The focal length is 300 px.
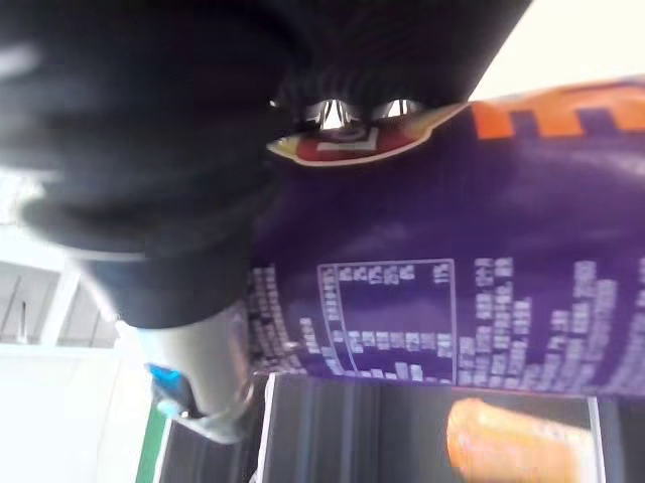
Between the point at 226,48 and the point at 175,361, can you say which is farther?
the point at 175,361

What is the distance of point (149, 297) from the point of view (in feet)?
0.202

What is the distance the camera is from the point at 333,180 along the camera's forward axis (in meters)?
0.076

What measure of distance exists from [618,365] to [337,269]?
65 mm

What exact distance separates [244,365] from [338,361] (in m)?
0.025

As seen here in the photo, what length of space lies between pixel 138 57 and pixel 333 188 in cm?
4.7

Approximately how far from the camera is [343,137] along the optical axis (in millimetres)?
82

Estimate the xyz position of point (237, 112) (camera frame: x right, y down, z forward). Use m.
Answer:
(-0.013, -0.023, 0.050)

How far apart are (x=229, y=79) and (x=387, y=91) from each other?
4.4 centimetres

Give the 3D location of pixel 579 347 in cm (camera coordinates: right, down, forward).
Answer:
(5.7, 2.1, 6.5)

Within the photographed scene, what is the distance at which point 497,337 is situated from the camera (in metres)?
0.069

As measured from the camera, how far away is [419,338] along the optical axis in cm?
7.4

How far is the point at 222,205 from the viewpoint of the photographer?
55 millimetres

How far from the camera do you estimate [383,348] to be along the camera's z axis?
0.078m

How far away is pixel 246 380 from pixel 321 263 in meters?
0.039

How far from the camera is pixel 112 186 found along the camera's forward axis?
0.046 m

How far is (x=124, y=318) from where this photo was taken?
66 mm

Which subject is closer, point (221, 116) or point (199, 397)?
point (221, 116)

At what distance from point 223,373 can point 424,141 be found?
75 millimetres

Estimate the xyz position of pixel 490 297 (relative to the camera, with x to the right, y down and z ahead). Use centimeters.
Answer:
(3.8, 1.0, 6.6)
